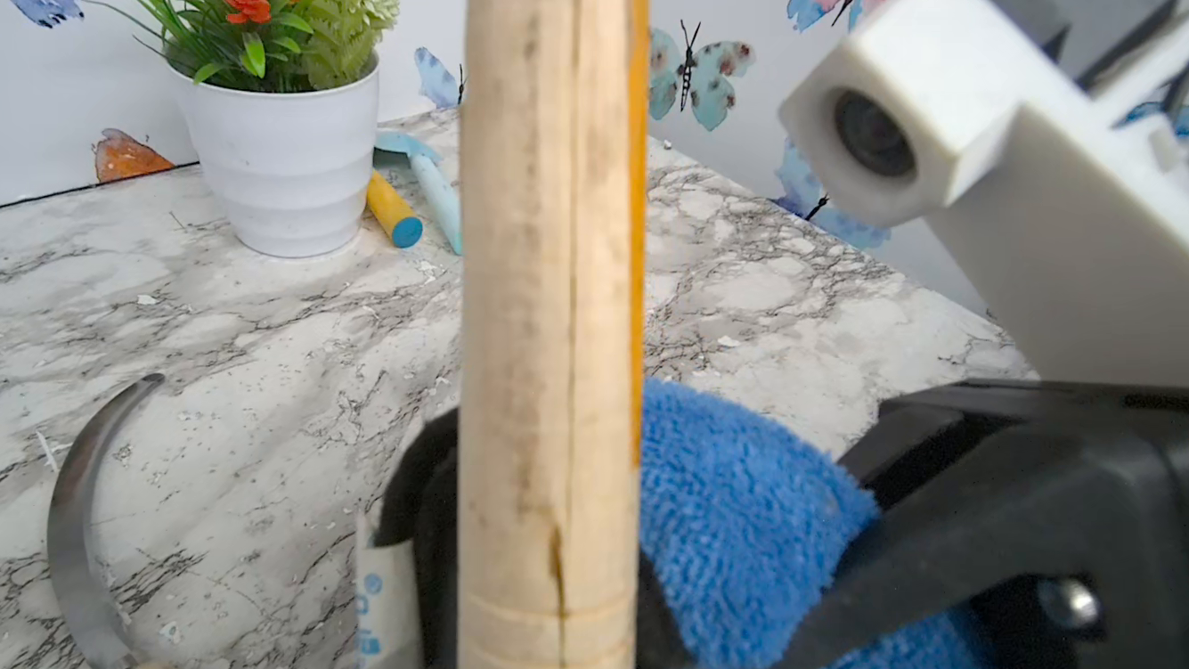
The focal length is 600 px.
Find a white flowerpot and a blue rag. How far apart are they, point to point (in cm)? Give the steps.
White flowerpot: at (284, 149), depth: about 35.5 cm
Blue rag: at (753, 519), depth: about 8.7 cm
Gap in the image plane: about 22.1 cm
Depth gap = 35.5 - 8.7 = 26.8 cm
Straight-line distance = sqrt(gap in the image plane^2 + depth gap^2) = sqrt(22.1^2 + 26.8^2) = 34.7 cm
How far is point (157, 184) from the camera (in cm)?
46.8
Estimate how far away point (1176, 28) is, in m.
0.08
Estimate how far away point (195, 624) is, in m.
0.25
